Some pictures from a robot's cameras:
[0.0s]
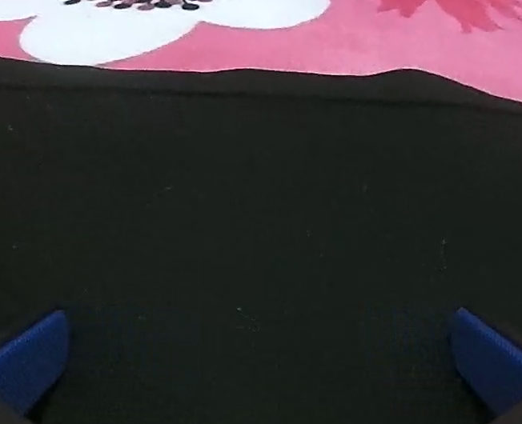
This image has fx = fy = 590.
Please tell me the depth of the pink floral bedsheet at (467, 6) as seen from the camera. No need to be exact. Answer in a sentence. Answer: From the lens, the pink floral bedsheet at (467, 6) is about 35 cm away.
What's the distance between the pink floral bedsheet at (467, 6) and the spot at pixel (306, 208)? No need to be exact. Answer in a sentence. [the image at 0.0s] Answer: The distance of the pink floral bedsheet at (467, 6) from the spot at pixel (306, 208) is about 25 cm.
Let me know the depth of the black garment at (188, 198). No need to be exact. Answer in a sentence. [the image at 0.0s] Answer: The black garment at (188, 198) appears at a camera distance of 18 cm.
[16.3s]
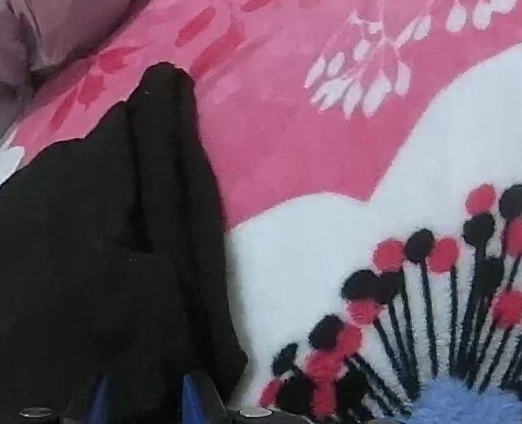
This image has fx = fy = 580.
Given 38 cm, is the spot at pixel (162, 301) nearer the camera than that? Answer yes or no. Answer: Yes.
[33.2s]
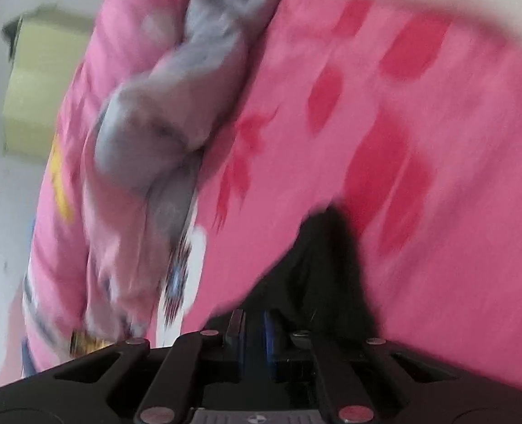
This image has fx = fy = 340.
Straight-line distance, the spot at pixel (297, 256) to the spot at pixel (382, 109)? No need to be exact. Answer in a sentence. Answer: The distance from the spot at pixel (297, 256) to the spot at pixel (382, 109) is 8 cm.
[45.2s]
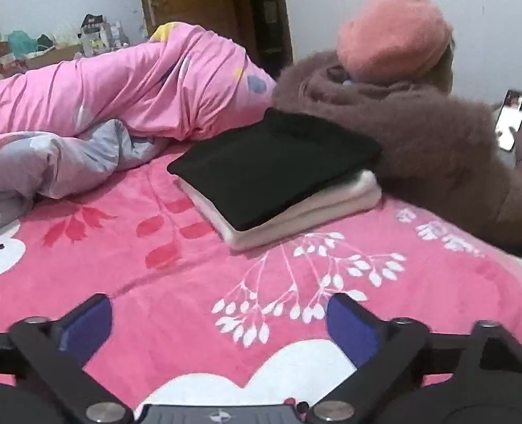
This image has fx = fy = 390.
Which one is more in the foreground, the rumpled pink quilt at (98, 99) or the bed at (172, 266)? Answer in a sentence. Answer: Depth-wise, of the rumpled pink quilt at (98, 99) and the bed at (172, 266), the nearer is the bed.
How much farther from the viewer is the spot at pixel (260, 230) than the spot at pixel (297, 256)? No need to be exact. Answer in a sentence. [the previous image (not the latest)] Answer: Compared with the spot at pixel (297, 256), the spot at pixel (260, 230) is farther from the lens by 9 cm.
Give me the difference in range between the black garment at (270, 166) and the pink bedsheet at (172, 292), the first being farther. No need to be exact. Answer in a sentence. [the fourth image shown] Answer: Measured from the camera, the black garment at (270, 166) sits behind the pink bedsheet at (172, 292) by 10 cm.
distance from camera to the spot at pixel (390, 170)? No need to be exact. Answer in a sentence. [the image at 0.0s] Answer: Measured from the camera, the spot at pixel (390, 170) is 20 cm away.
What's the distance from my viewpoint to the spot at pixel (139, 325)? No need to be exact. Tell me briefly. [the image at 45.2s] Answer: The depth of the spot at pixel (139, 325) is 37 cm.
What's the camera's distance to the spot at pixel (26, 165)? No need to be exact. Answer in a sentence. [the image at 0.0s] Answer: The distance from the camera to the spot at pixel (26, 165) is 19 cm.
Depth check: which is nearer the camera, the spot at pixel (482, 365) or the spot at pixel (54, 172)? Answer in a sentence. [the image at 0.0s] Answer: Comparing the spot at pixel (482, 365) with the spot at pixel (54, 172), the nearer to the camera is the spot at pixel (482, 365).
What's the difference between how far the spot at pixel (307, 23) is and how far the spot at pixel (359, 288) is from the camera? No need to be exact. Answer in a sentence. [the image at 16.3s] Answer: The spot at pixel (307, 23) sits deeper in the scene than the spot at pixel (359, 288), by 15 cm.
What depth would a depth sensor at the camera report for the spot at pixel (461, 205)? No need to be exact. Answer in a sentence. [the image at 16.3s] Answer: The distance between the lens and the spot at pixel (461, 205) is 16 cm.
